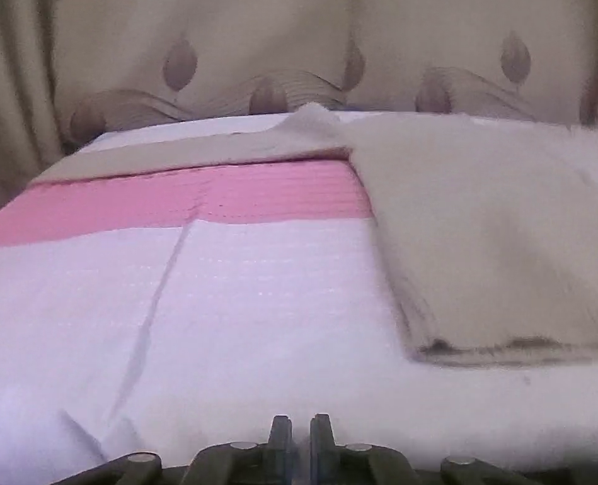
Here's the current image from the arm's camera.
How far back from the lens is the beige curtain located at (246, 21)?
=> 64.0 centimetres
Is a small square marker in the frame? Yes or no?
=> No
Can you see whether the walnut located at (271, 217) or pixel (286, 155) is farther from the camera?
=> Not visible
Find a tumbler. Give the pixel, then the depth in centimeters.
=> No tumbler in this image
